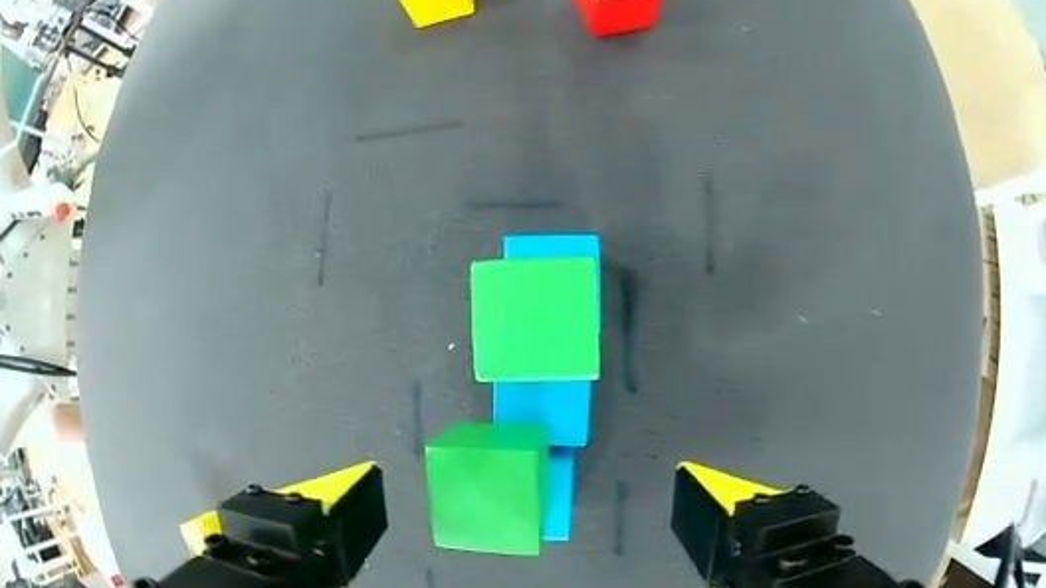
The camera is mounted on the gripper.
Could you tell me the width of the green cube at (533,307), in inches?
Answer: Just about 1.2 inches.
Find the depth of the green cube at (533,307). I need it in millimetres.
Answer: Roughly 98 millimetres.
